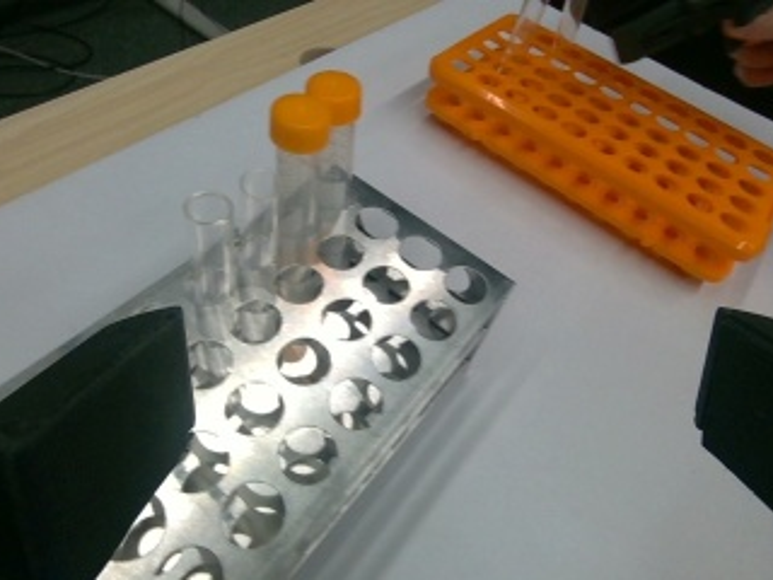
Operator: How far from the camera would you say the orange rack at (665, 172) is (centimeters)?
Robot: 33.1 centimeters.
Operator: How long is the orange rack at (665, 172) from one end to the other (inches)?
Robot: 9.4 inches.
